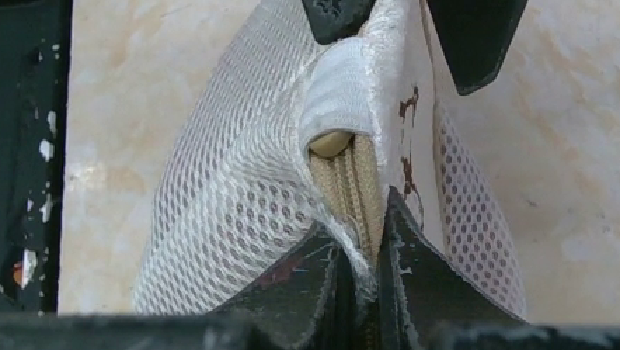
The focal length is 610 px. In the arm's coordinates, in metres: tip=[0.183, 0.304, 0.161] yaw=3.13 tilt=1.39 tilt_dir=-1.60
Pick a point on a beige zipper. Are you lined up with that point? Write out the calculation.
Beige zipper: at (348, 183)
Spot straight below the gripper: (370, 200)
Offset right in the image ≈ -0.006 m
Offset up in the image ≈ -0.010 m (measured parallel to the ground, though from here the point appears above the landing spot)
Image right, in the arm's axes = (cos(yaw), sin(yaw)) = (cos(3.13), sin(3.13)) = (-1.000, 0.012)
Image up, in the arm's axes = (-sin(yaw), cos(yaw)) = (-0.012, -1.000)
Move = offset right × image right + offset up × image up = -0.006 × (-1.000, 0.012) + (-0.010) × (-0.012, -1.000) = (0.006, 0.010) m
Goal = tip + move = (0.183, 0.304) + (0.006, 0.010) = (0.189, 0.314) m
Length of the move = √(0.006² + 0.010²) = 0.012 m
Lined up (within 0.02 m)? 0.012 < 0.02, so yes
